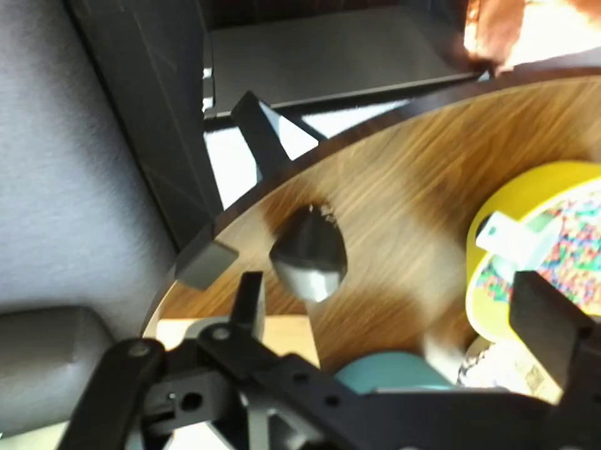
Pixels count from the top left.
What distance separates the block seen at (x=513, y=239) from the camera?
about 341 mm
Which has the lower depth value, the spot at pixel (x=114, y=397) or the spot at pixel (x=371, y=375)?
the spot at pixel (x=114, y=397)
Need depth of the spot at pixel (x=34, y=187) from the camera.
about 978 mm
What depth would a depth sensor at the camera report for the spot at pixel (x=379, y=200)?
about 346 mm
